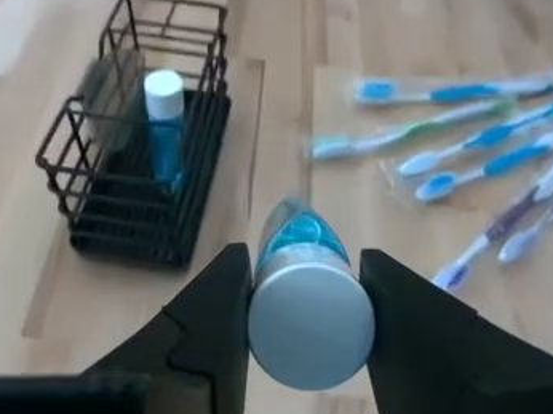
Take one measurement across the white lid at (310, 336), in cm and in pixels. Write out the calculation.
Physical size ≈ 2.3 cm
Edges: (310, 262), (310, 389)
Size in the image = 389 − 262 = 127 px
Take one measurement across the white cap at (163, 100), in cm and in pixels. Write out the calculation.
Physical size ≈ 3.1 cm
Edges: (163, 69), (163, 119)
Size in the image = 119 − 69 = 50 px
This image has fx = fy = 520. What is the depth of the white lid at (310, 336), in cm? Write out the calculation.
Distance from the camera = focal length × physical size ÷ size in the image = 520 × 2.3 ÷ 127 = 9.4 cm
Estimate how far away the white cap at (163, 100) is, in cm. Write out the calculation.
Distance from the camera = focal length × physical size ÷ size in the image = 520 × 3.1 ÷ 50 = 32.2 cm
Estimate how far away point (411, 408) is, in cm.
7.5
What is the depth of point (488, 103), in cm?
48.0
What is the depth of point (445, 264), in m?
0.380
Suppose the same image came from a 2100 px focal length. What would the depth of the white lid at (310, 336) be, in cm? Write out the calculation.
Distance from the camera = focal length × physical size ÷ size in the image = 2100 × 2.3 ÷ 127 = 38.0 cm
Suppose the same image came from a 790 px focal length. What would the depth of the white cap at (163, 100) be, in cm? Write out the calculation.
Distance from the camera = focal length × physical size ÷ size in the image = 790 × 3.1 ÷ 50 = 49.0 cm
